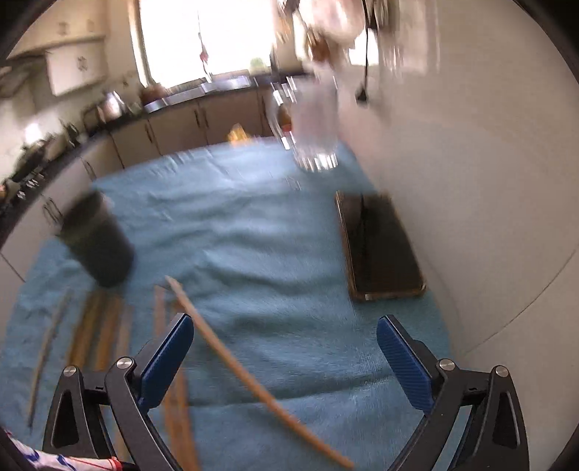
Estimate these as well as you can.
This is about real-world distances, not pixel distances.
The straight-line distance between the spot at [227, 99] and the spot at [188, 159] is ninety-seven centimetres.
Measured point to point, the spot at [229, 90] and the spot at [125, 103] are one hundred nineteen centimetres apart.
The straight-line distance between the spot at [307, 348] and the spot at [349, 354] is four centimetres.
In camera coordinates, the spot at [349, 354] has a depth of sixteen centimetres.
Comparing how far the spot at [307, 348] and the spot at [227, 99] are from the camera, the nearer is the spot at [307, 348].
The photo places the spot at [125, 103] at a depth of one hundred thirty-seven centimetres.
